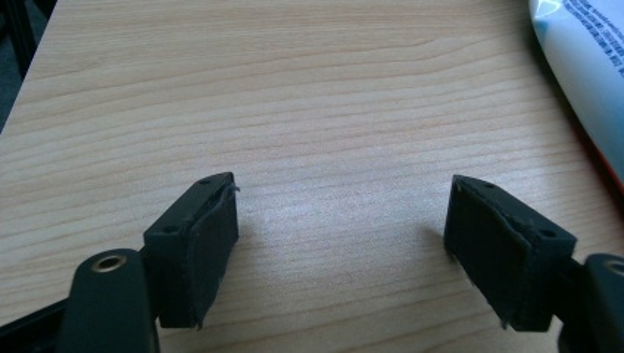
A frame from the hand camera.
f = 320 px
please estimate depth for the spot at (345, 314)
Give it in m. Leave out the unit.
0.094
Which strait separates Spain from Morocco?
The Strait of Gibraltar separates Spain from Morocco.
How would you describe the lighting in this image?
The scene is lit by soft light that produces a pale sheen on the surface.
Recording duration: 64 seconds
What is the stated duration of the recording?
The stated duration of the recording is 64 seconds.
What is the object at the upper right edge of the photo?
A shiny, light-coloured package
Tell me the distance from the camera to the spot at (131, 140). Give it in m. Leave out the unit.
0.123
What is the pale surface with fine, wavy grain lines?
A wooden or wood-effect tabletop
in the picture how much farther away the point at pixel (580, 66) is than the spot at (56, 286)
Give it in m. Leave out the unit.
0.021
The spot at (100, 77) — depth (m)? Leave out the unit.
0.139
